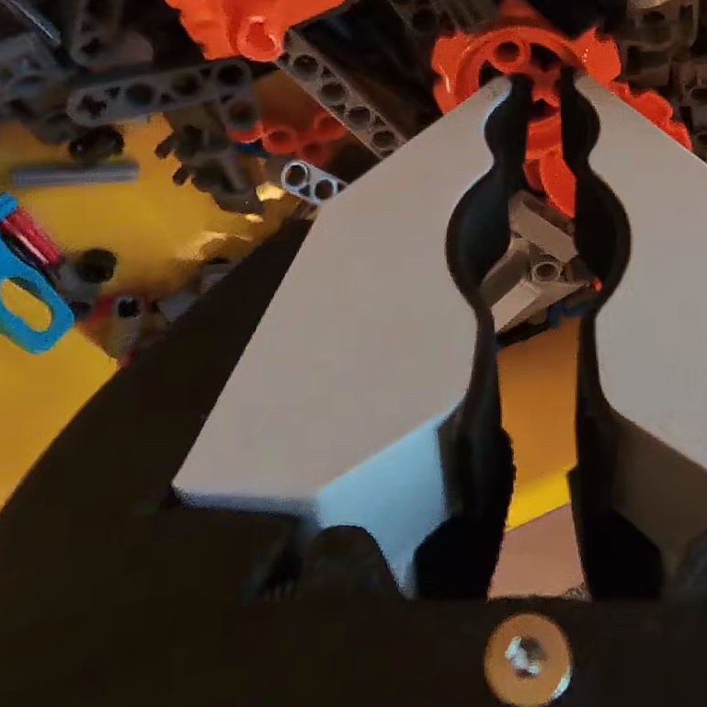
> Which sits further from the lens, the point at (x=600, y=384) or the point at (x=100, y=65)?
the point at (x=100, y=65)
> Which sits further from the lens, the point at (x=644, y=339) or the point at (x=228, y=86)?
the point at (x=228, y=86)
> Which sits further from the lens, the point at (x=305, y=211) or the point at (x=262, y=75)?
the point at (x=305, y=211)
